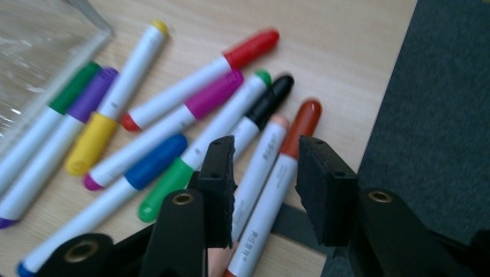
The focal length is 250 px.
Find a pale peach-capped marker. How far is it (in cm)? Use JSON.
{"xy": [260, 167], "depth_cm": 17.0}
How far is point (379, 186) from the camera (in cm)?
82.4
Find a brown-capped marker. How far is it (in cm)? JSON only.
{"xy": [282, 173], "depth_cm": 16.8}
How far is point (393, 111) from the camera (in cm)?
88.5
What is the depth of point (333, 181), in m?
0.070
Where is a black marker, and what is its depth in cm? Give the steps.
Position in the image: (262, 109)
Endpoints: (252, 107), (267, 120)
Apparent size = sqrt((267 - 252)**2 + (120 - 107)**2) = 20 px
Physical size ~ 1.4 cm
Distance = focal length * physical size / apparent size = 250 * 1.4 / 20 = 17.5 cm
